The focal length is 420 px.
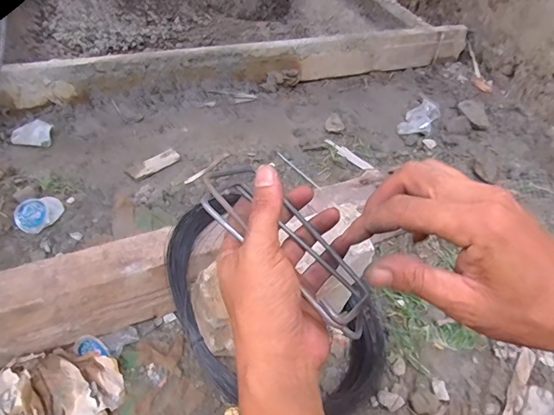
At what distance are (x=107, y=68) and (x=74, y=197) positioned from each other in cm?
44.6

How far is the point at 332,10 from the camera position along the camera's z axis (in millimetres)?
2170

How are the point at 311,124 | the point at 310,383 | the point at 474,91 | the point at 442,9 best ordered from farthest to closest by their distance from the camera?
the point at 442,9 > the point at 474,91 > the point at 311,124 > the point at 310,383

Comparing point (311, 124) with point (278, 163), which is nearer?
point (278, 163)

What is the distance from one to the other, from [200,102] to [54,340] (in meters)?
0.848

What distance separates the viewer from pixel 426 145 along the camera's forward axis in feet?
4.065

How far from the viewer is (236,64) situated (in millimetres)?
1337

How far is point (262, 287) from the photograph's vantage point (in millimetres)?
246

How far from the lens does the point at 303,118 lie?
1.301 m

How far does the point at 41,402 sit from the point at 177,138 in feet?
2.468

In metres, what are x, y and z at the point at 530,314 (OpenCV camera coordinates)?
(0.135, 0.057, 0.223)

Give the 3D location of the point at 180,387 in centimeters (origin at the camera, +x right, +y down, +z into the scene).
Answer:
(-15.4, 28.7, 66.7)

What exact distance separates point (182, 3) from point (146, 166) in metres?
1.537

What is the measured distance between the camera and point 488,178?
115.4cm

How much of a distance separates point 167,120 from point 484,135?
989 millimetres

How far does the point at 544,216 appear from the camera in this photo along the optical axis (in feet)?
3.522

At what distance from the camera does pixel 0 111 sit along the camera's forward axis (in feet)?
3.838

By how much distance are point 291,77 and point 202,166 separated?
0.505 m

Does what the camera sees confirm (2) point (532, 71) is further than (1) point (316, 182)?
Yes

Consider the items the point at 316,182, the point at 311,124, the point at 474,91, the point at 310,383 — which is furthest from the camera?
the point at 474,91

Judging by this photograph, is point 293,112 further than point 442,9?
No

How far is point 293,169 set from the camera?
1111 millimetres

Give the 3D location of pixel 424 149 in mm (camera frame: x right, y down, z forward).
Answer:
(435, -172, 1231)
